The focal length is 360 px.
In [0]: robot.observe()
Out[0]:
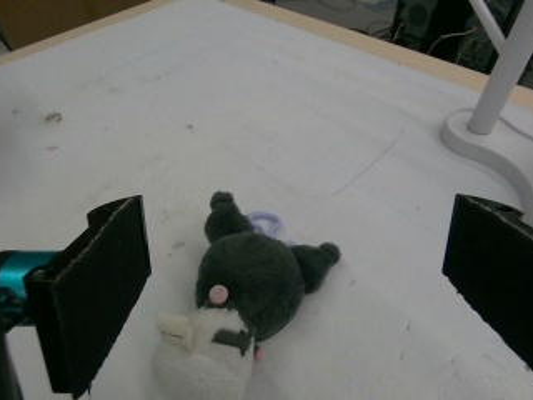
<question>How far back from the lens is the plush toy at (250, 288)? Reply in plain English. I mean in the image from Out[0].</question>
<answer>That's 187mm.</answer>
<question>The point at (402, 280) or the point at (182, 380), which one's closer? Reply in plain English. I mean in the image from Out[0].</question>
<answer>The point at (182, 380), I think.</answer>
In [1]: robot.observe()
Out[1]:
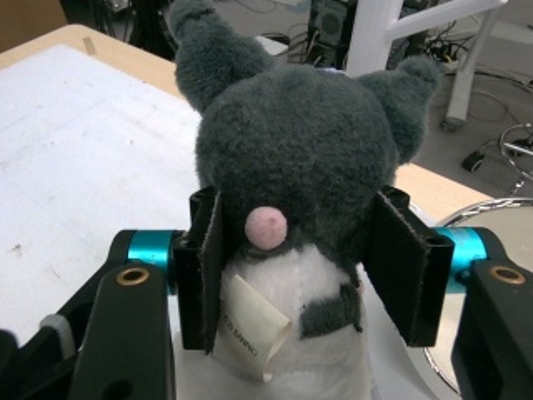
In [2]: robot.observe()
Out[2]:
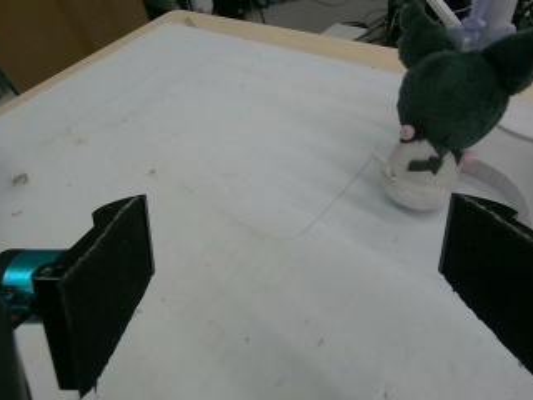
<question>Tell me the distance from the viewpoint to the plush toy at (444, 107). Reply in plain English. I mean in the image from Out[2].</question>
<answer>Looks like 213mm.</answer>
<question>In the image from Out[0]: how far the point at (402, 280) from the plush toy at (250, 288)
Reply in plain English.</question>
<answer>About 113mm.</answer>
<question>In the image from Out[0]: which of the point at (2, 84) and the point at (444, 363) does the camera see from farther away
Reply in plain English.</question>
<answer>Looks like the point at (2, 84).</answer>
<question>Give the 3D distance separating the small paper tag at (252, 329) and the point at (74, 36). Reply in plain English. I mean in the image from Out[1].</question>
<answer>Close to 681mm.</answer>
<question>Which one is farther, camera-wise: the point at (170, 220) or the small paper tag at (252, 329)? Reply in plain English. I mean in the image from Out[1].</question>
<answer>The point at (170, 220).</answer>
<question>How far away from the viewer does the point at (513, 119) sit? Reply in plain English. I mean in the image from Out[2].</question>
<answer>295mm or so.</answer>
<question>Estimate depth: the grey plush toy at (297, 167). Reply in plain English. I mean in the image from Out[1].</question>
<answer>I'd say 83mm.</answer>
